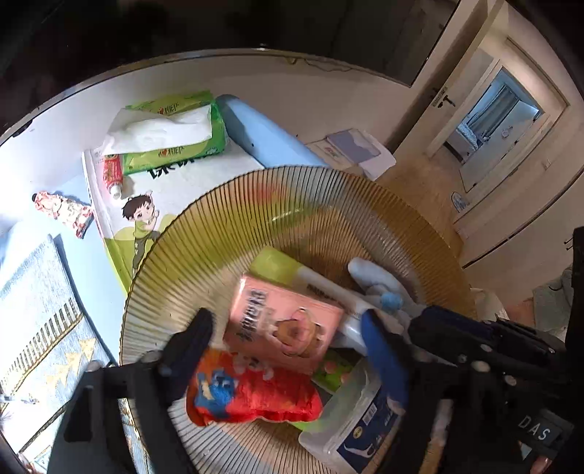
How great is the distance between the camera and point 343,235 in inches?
8.46

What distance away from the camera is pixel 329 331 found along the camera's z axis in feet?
0.395

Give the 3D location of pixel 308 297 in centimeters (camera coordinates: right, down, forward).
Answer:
(1.2, 2.5, 12.0)

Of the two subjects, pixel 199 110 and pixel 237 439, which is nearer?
pixel 237 439

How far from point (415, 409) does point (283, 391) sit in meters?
0.087

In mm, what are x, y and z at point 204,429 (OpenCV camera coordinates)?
(-50, 107, 97)

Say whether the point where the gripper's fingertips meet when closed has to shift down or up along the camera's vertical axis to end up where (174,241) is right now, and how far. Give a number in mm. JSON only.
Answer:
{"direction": "up", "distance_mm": 40}

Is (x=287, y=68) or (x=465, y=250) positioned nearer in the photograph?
(x=287, y=68)

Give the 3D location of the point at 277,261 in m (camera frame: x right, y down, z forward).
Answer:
(-0.006, 0.007, 0.163)

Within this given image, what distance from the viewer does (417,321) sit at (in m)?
0.100

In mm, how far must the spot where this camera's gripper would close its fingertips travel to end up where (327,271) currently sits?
81

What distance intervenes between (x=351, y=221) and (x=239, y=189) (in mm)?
117

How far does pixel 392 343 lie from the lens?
0.075m

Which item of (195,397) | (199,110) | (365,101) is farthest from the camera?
(365,101)

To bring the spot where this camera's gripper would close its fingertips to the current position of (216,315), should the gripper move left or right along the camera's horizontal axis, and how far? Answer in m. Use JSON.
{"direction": "left", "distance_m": 0.052}

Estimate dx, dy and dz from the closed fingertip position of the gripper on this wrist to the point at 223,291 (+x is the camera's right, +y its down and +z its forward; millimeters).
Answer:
(-48, -4, 38)

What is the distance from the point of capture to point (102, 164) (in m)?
0.204

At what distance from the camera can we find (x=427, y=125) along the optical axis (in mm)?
1118

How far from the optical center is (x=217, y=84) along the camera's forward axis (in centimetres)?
28.2

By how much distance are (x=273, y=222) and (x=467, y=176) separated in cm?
370.7

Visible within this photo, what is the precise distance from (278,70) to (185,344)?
0.461 metres

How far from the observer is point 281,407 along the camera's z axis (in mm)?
109

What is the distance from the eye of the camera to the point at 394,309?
0.129 meters

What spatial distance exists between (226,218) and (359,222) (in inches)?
5.02

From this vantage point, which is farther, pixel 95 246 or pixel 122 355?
pixel 95 246

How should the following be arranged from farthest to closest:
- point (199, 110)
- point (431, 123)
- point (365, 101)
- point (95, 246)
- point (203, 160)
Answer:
point (431, 123) → point (365, 101) → point (203, 160) → point (199, 110) → point (95, 246)

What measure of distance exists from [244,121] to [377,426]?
34.1 centimetres
